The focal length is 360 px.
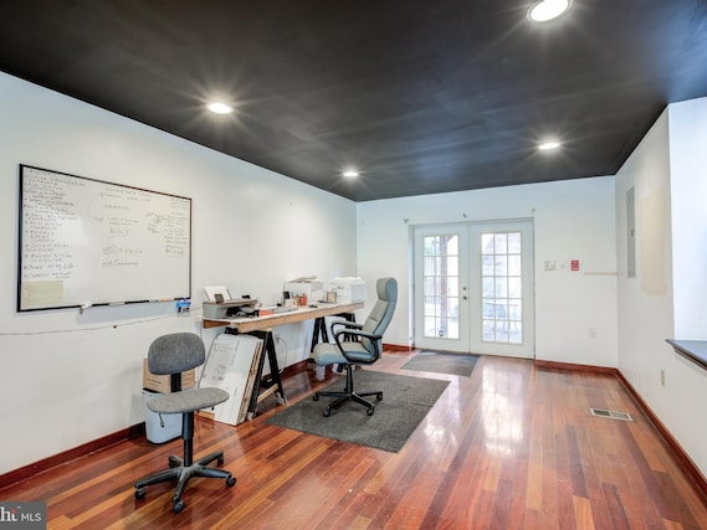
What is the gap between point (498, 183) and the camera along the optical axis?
15.9 ft

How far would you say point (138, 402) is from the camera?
2835mm

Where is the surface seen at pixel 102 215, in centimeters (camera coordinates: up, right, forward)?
(36, -179, 263)

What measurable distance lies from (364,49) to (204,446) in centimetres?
279

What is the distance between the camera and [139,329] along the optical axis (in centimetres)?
284

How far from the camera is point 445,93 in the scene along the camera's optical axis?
7.74 feet

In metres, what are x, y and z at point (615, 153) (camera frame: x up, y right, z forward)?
(1.11, 2.61, 3.60)

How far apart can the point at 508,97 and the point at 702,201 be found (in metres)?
1.44

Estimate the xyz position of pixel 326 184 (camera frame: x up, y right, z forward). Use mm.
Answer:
(1081, -363, 4884)

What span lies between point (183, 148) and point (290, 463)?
2.70m

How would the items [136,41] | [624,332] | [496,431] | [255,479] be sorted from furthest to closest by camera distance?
[624,332] > [496,431] > [255,479] > [136,41]

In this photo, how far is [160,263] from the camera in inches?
117

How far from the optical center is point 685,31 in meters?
1.75

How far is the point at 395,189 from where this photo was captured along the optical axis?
17.0 feet

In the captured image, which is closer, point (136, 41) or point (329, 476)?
point (136, 41)

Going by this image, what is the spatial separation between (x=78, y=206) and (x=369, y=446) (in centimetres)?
262

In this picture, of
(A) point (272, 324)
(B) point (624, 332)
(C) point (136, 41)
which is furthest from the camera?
(B) point (624, 332)

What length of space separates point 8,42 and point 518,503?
141 inches

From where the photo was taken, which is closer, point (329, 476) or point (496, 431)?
point (329, 476)

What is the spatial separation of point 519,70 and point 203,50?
174 cm

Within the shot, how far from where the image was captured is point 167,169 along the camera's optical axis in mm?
3082

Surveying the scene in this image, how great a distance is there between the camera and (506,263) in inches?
202

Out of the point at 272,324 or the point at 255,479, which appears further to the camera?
the point at 272,324
